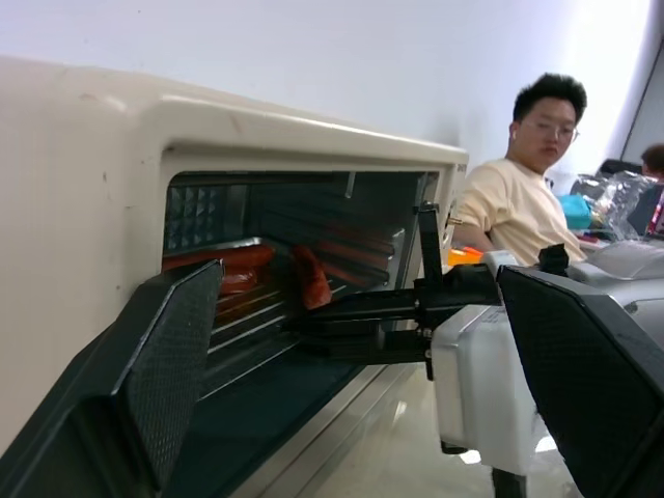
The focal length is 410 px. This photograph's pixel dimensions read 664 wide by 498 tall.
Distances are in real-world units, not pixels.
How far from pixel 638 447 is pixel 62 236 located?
0.117 m

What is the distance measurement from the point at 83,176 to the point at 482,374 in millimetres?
114

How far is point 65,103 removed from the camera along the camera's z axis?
9.0 centimetres

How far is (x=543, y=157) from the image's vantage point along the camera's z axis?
1.114m

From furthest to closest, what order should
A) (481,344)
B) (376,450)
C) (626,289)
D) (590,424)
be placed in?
(376,450) > (626,289) > (481,344) > (590,424)

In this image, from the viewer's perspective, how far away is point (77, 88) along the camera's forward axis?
0.298 feet

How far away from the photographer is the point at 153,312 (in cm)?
6.9

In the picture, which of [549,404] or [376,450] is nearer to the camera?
[549,404]

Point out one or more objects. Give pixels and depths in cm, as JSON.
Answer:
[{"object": "person", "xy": [525, 198], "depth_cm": 110.1}]

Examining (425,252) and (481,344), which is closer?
(481,344)

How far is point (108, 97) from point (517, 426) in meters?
0.133

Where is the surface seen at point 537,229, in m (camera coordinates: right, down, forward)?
(0.556, -0.055, 1.091)

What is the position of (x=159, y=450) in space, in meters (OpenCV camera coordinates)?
(-0.028, 0.033, 0.066)

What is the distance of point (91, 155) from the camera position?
90 millimetres

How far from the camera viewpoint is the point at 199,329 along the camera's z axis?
88 millimetres

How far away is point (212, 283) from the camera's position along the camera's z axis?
0.322 ft

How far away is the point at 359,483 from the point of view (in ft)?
0.766
